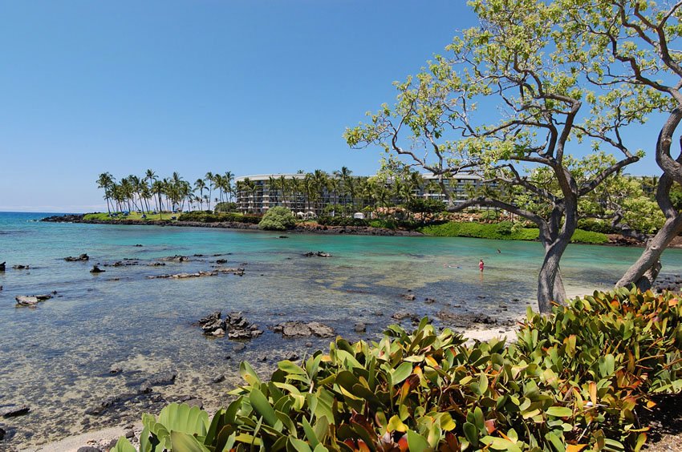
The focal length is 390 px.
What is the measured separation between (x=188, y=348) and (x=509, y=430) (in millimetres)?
11603

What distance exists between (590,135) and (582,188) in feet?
6.09

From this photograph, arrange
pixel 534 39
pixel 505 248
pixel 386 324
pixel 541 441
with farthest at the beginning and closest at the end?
pixel 505 248 > pixel 386 324 > pixel 534 39 > pixel 541 441

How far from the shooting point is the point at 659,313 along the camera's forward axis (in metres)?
5.53

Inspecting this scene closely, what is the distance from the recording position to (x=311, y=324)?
1486cm

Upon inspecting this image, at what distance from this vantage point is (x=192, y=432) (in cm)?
246

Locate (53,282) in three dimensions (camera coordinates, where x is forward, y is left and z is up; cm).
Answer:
(2475, 1811, -356)

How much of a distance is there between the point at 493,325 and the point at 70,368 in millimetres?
14146

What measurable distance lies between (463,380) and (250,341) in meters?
11.2

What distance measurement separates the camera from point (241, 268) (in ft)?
108

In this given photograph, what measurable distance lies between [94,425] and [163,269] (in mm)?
25736

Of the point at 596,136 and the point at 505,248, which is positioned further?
the point at 505,248

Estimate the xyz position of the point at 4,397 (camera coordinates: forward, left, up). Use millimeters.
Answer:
(8734, 7479, -3824)

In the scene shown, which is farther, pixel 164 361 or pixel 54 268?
pixel 54 268

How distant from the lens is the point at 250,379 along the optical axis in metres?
3.09

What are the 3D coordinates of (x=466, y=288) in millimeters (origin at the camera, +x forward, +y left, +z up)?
(25453, -8131, -4026)

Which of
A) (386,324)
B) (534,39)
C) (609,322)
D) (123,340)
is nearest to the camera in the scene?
(609,322)

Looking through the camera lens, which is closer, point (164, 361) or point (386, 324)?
point (164, 361)

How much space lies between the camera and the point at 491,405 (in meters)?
2.97

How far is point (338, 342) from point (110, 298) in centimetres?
2044

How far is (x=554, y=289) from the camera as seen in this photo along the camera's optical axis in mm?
10289

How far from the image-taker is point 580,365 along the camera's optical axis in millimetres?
4617

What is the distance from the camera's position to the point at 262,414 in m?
2.47
